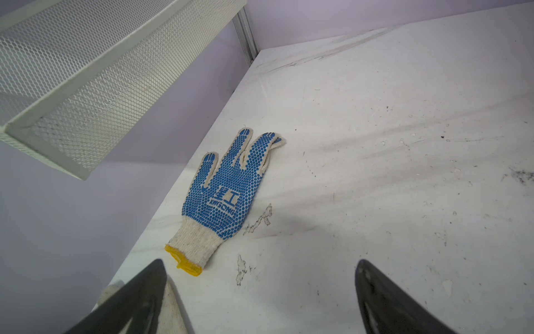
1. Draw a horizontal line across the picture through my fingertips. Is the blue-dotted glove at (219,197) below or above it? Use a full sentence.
The blue-dotted glove at (219,197) appears above the fingertips in the picture.
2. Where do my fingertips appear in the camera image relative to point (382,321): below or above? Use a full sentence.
In the camera image, the fingertips are above point (382,321).
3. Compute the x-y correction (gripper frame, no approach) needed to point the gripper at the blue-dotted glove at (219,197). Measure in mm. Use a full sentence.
The alignment correction needed for the blue-dotted glove at (219,197) in the gripper frame is 56 millimeters left and 68 millimeters down.
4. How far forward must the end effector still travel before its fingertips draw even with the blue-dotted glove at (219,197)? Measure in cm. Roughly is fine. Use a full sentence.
Along where the gripper points, the separation between its tips and the blue-dotted glove at (219,197) is 15 centimeters.
